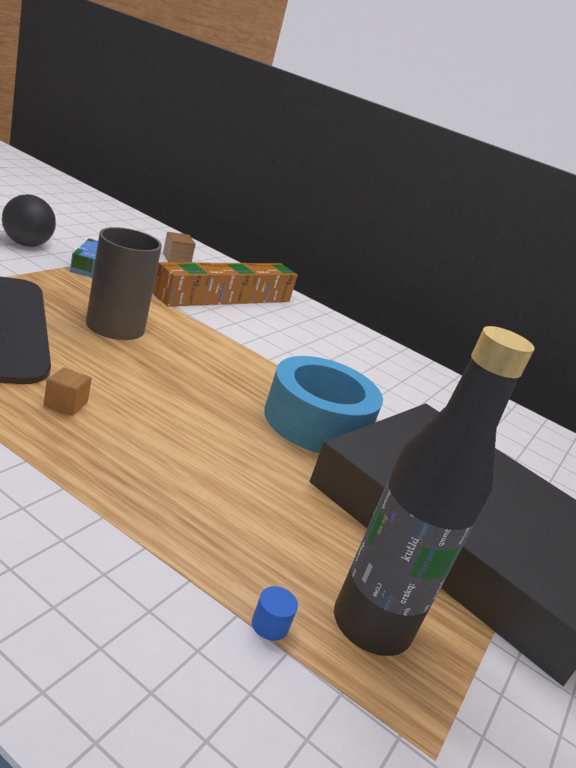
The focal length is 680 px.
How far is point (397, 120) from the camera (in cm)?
104.4
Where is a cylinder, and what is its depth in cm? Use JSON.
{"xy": [274, 613], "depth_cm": 43.9}
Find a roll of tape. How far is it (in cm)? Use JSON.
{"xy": [313, 412], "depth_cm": 64.3}
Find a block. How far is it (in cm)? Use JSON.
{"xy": [178, 247], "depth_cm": 99.0}
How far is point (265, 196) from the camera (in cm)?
120.4
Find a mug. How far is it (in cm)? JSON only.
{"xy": [122, 283], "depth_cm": 71.5}
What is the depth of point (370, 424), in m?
0.671
